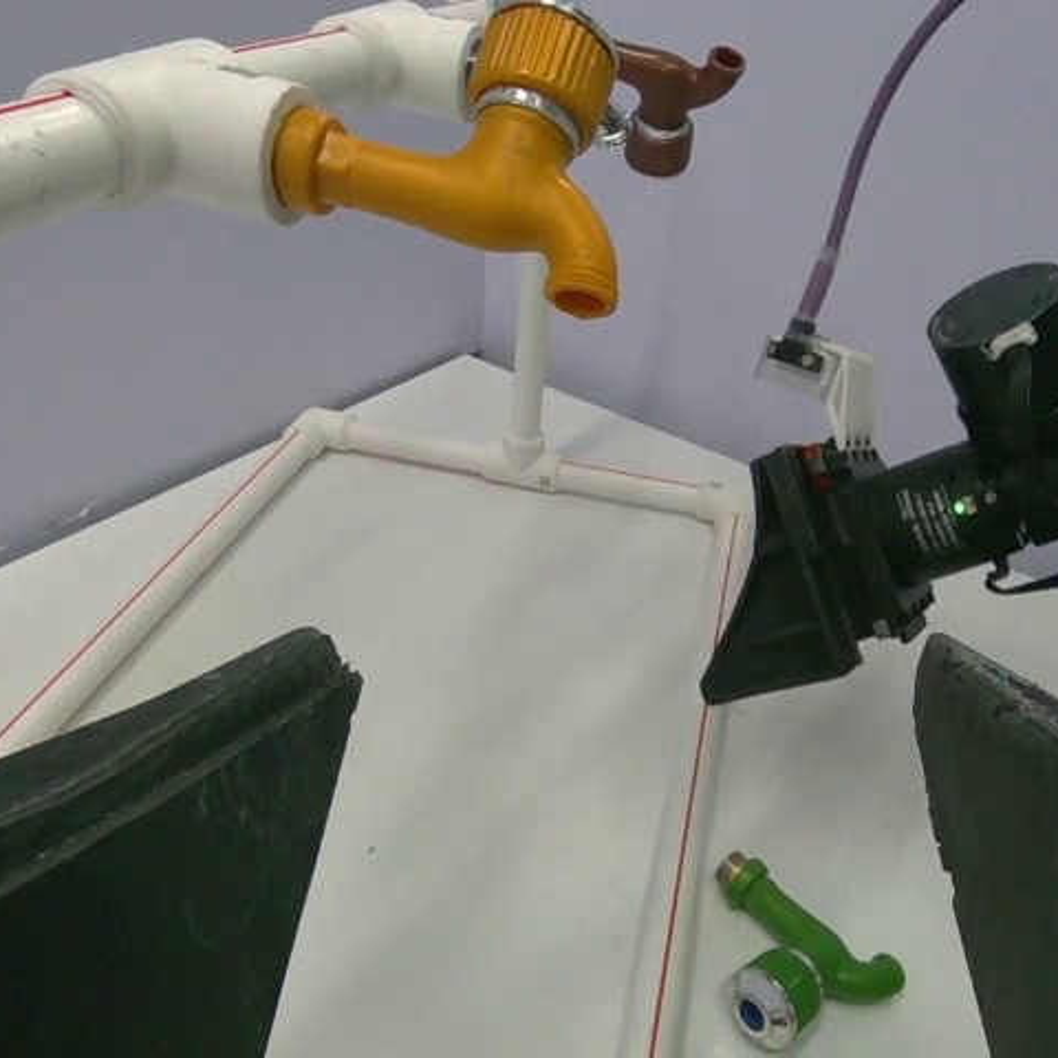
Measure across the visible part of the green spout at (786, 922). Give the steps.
True span ≈ 10.3 cm
Opposite edges: (717, 873), (889, 997)
Span in the image = √((889 - 717)² + (997 - 873)²) = 212 px
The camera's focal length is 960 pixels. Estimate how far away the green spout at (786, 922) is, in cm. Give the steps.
Distance from the camera = focal length × true span / span in the image = 960 × 10.3 / 212 = 46.6 cm
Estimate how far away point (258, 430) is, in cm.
84.8
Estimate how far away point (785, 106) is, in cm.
79.6
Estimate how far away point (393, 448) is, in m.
0.84
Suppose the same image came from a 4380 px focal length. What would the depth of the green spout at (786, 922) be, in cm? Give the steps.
Distance from the camera = focal length × true span / span in the image = 4380 × 10.3 / 212 = 212.8 cm
